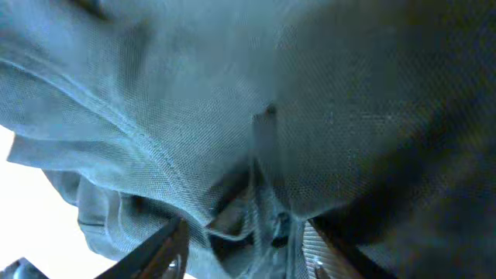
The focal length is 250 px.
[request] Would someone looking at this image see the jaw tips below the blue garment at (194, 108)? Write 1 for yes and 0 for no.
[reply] 1
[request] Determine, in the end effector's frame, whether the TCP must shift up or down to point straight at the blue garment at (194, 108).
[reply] up
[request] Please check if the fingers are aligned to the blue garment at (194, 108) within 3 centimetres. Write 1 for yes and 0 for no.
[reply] 0
